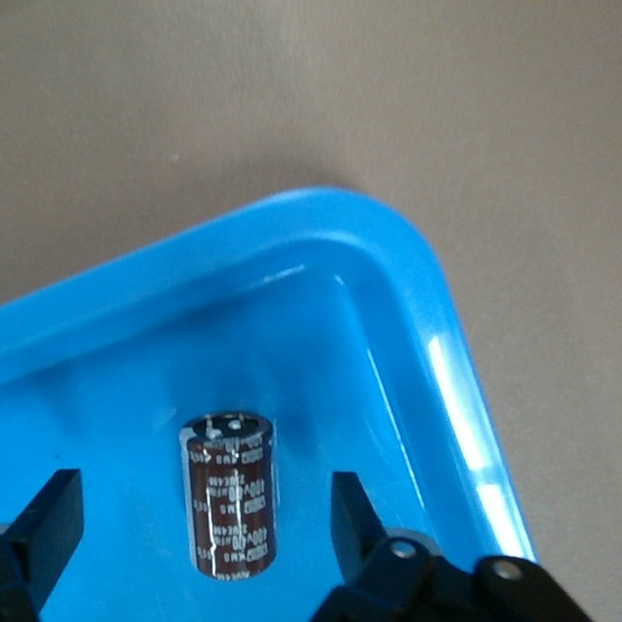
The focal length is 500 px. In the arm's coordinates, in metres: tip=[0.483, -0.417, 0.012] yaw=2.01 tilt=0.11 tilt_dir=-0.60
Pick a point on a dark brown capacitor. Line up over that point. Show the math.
Dark brown capacitor: pixel (231, 493)
Spot straight below the gripper: (205, 506)
Offset right in the image: about 0.010 m
Offset up in the image: about 0.010 m
Image right, in the arm's axes = (cos(yaw), sin(yaw)) = (cos(2.01), sin(2.01)) = (-0.425, 0.905)
Image up, in the arm's axes = (-sin(yaw), cos(yaw)) = (-0.905, -0.425)
Move = offset right * image right + offset up * image up = 0.010 * (-0.425, 0.905) + 0.010 * (-0.905, -0.425) = (-0.013, 0.005) m
New position = tip + move = (0.483, -0.417) + (-0.013, 0.005) = (0.470, -0.412) m
Length of the move = sqrt((-0.013)^2 + 0.005^2) = 0.014 m
Lined up already (within 0.02 m)? 0.014 < 0.02, so yes
